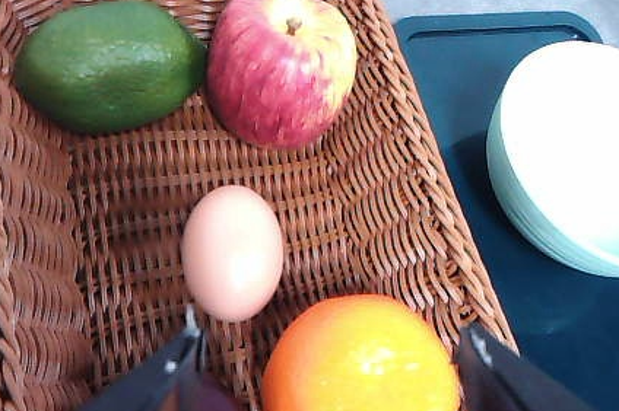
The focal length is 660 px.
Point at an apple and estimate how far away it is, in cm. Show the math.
Location: (282, 48)
Edges: (210, 50), (351, 88)
Size in pixels = √((351 − 210)² + (88 − 50)²) = 146 px
True size ≈ 6.8 cm
Distance from the camera = focal length × true size / size in pixels = 660 × 6.8 / 146 = 30.7 cm
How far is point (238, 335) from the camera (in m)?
0.304
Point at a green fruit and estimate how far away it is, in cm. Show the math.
Location: (110, 64)
Edges: (55, 120), (164, 11)
Size in pixels = √((164 − 55)² + (120 − 11)²) = 154 px
True size ≈ 6.9 cm
Distance from the camera = focal length × true size / size in pixels = 660 × 6.9 / 154 = 29.6 cm
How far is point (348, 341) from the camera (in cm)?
25.6
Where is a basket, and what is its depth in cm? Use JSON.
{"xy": [75, 217], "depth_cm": 30.5}
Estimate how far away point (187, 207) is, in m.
0.326
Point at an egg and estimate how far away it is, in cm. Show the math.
Location: (234, 242)
Edges: (232, 185), (232, 321)
Size in pixels = 321 − 185 = 136 px
True size ≈ 6.0 cm
Distance from the camera = focal length × true size / size in pixels = 660 × 6.0 / 136 = 29.1 cm
